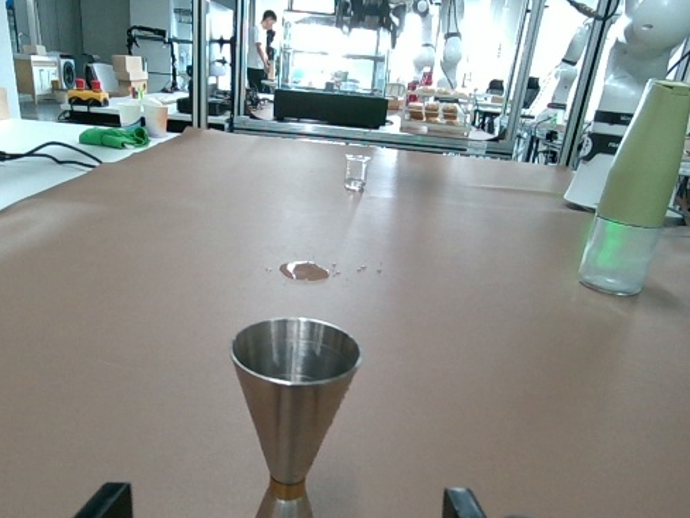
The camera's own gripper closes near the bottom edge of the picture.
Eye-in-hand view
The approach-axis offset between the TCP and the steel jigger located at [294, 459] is 1.7 inches.
